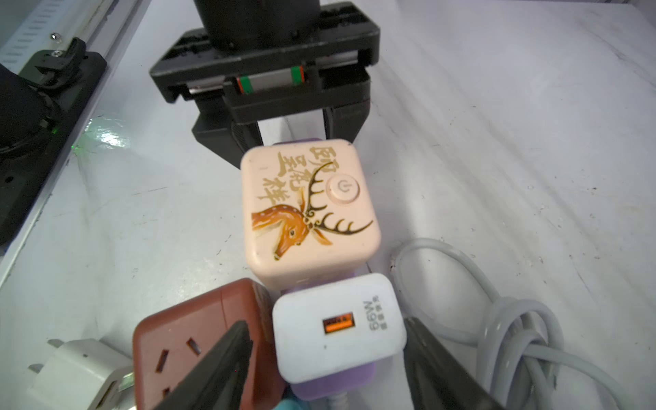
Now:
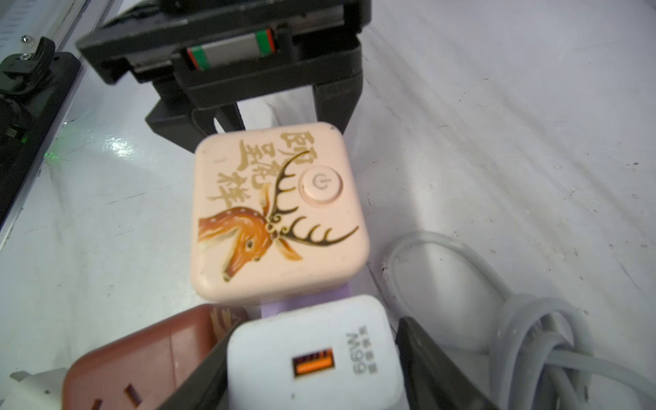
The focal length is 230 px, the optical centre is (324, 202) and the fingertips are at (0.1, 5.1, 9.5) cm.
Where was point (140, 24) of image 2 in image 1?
[200, 58]
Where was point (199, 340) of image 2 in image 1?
[246, 305]
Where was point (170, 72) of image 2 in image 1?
[216, 94]
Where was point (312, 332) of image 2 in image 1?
[337, 300]
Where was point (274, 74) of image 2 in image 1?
[302, 98]
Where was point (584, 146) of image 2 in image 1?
[553, 171]
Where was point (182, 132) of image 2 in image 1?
[221, 142]
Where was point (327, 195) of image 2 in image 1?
[349, 196]
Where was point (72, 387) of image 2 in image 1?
[142, 341]
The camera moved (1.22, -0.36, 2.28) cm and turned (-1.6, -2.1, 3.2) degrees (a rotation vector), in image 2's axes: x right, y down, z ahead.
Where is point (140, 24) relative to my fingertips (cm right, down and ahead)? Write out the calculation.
In image 1: (200, 58)
Lens distortion: small
Without the rotation = (200, 58) rotated by (1.6, 2.1, -3.2) degrees = (201, 59)
Disparity in x = 201 - 140 = 61 px
Pixels from centre = 201 - 324 = -123 px
Depth = (focal length * move right - pixels from centre * move ahead) / disparity = (230 * 1.22 - (-123) * 2.28) / 61 = (280.6 - (-280.44)) / 61 = 561.04 / 61 = 9.2 cm
Right of the camera: about -7.4 cm
Down from the camera: about -6.7 cm
Offset = (right, down, depth) - fingertips = (-7.4, -6.7, 9.2) - (0.1, 5.1, 9.5) = (-7.5, -11.8, -0.3) cm
Is that point where the fingertips would close? no
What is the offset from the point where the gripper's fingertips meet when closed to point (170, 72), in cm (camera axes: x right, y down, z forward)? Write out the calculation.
In image 1: (216, 94)
Lens distortion: small
Without the rotation = (216, 94) rotated by (1.6, 2.1, -3.2) degrees = (219, 94)
Disparity in x = 219 - 170 = 49 px
Pixels from centre = 219 - 324 = -105 px
Depth = (focal length * move right - pixels from centre * move ahead) / disparity = (230 * 1.22 - (-105) * 2.28) / 49 = (280.6 - (-239.4)) / 49 = 520 / 49 = 10.6 cm
Right of the camera: about -7.1 cm
Down from the camera: about -5.6 cm
Offset = (right, down, depth) - fingertips = (-7.1, -5.6, 10.6) - (0.1, 5.1, 9.5) = (-7.2, -10.7, 1.1) cm
Is that point where the fingertips would close? no
